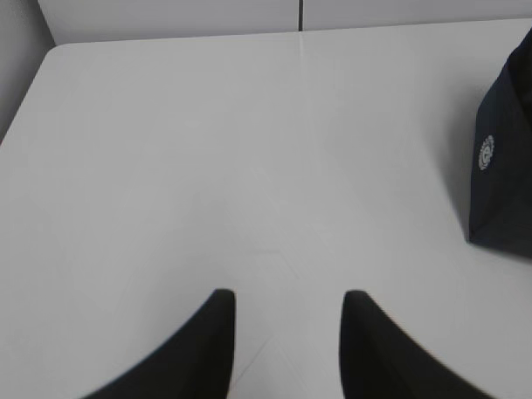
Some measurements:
Relative to my gripper, is the small round white label on the left or the right?

My answer: right.

Should you shift left or right to be lined up with the lunch bag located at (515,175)?

It's right for the lunch bag.

Along the line the hand is pointing, how far ahead of the fingertips does the small round white label lie (mm)?

Around 307 millimeters to go.

Find the depth of the lunch bag. I need it in mm.

356 millimeters or so.

